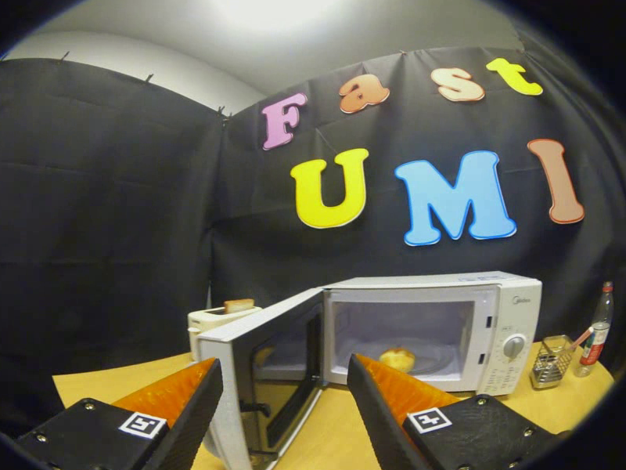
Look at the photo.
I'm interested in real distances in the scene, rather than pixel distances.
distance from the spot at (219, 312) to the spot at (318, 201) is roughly 54.6 centimetres
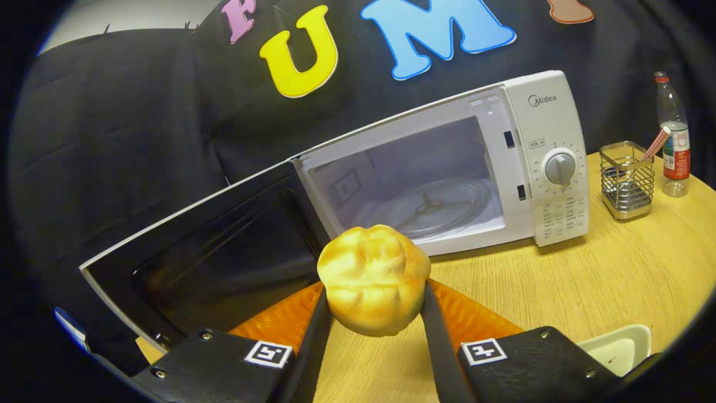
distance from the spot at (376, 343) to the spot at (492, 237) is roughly 23.2 centimetres
